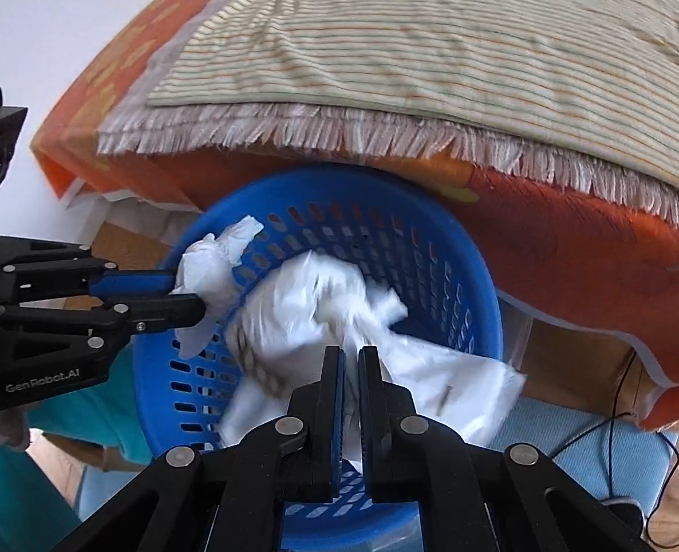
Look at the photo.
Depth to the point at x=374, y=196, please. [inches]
9.2 in

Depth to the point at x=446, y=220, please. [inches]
7.6 in

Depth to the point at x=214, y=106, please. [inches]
8.8 in

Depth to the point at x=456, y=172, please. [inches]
6.1 in

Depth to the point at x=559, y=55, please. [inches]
6.1 in

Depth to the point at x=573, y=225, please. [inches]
5.7 in

